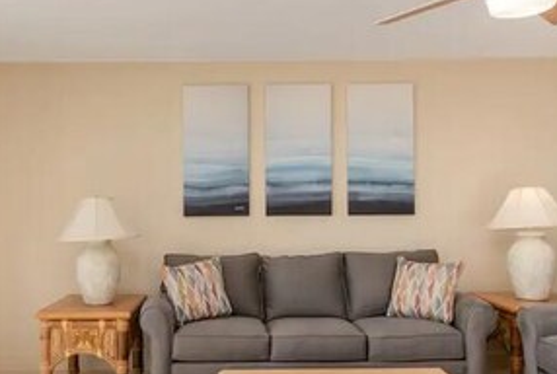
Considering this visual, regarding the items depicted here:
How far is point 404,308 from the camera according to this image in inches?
157

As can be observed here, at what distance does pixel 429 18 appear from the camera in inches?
147

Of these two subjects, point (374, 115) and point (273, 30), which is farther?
point (374, 115)

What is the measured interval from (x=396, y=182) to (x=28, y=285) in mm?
2911

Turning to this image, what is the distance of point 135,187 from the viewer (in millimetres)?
4531

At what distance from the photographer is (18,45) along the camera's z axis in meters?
4.08

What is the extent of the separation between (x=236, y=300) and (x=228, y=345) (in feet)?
1.77

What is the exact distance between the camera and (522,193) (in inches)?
164

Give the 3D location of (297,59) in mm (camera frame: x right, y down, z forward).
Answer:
(128, -950, 4553)

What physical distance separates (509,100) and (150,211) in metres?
2.86

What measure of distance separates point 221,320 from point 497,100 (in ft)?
8.85

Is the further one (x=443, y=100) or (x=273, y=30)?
(x=443, y=100)

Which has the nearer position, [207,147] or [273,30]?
[273,30]

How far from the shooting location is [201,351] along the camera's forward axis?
3.54 meters

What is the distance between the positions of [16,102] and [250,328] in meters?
2.53

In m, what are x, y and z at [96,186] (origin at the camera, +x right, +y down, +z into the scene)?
(-1.40, 0.00, 4.52)

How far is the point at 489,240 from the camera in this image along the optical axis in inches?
184

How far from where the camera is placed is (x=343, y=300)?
419cm

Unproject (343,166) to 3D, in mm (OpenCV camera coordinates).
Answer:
(486, -150, 4615)

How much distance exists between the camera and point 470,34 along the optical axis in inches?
161

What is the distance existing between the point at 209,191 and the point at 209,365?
1.42m
